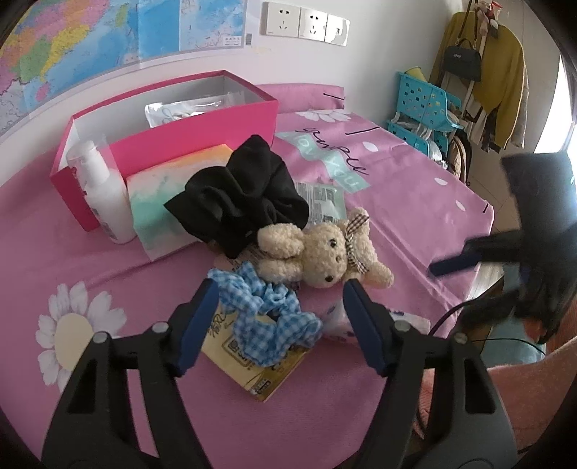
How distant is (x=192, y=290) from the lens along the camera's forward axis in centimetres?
17.9

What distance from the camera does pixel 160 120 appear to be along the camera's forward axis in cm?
21.1

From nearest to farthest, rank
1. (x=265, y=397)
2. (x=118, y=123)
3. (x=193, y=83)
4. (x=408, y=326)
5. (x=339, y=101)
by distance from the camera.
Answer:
(x=408, y=326), (x=265, y=397), (x=118, y=123), (x=193, y=83), (x=339, y=101)

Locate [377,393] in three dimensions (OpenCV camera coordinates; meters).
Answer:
(0.080, 0.137, 0.130)

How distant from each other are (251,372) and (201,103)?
0.979ft

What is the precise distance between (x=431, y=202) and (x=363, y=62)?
0.519 meters

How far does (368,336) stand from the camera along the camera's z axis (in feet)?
0.253

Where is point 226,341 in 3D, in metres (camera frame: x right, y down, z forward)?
(-0.036, 0.078, 0.133)

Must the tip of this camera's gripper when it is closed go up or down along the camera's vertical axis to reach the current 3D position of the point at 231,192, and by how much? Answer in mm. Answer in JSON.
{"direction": "up", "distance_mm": 60}

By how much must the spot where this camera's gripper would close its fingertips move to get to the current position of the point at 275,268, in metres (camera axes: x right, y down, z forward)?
(-0.003, -0.006, 0.022)

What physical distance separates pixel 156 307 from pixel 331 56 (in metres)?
0.650

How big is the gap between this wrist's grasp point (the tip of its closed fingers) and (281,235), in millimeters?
38

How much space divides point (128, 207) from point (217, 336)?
0.151m

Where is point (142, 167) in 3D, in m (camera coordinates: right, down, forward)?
(-0.147, -0.063, 0.200)

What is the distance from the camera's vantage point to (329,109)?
1.678 feet

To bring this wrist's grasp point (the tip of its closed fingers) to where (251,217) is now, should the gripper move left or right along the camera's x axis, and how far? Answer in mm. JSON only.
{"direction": "left", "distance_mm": 21}

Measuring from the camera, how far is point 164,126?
186mm

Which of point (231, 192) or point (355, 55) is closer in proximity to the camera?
point (231, 192)

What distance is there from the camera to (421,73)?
0.555 m

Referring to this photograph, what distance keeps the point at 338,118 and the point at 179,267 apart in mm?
475

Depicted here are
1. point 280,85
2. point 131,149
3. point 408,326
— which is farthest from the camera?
point 280,85

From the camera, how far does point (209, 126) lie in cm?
22.0

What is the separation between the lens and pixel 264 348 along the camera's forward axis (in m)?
0.119

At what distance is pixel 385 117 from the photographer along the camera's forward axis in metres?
0.770

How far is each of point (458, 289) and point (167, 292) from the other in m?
0.317

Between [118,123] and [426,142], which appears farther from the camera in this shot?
[426,142]

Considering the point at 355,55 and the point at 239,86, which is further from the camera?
the point at 355,55
